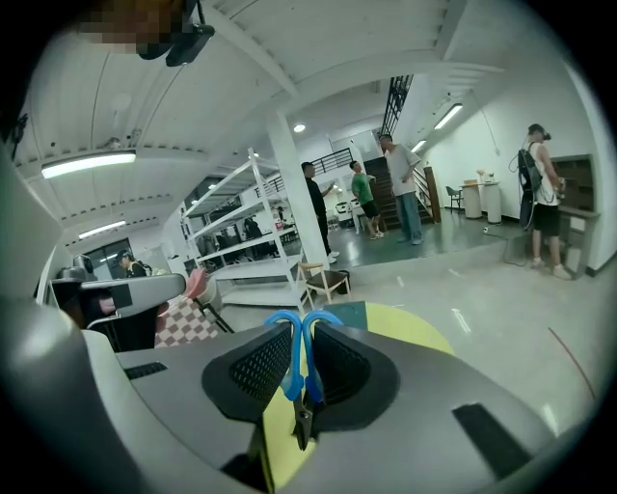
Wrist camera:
| range to the point at (345, 280) | 148 centimeters |
| closer to camera (the point at (359, 252) vs the point at (320, 283)) | The point at (320, 283) |
| the point at (343, 254) distance from lens | 251 centimeters |
| the point at (369, 222) ↔ the point at (320, 283) distance | 188 centimeters |
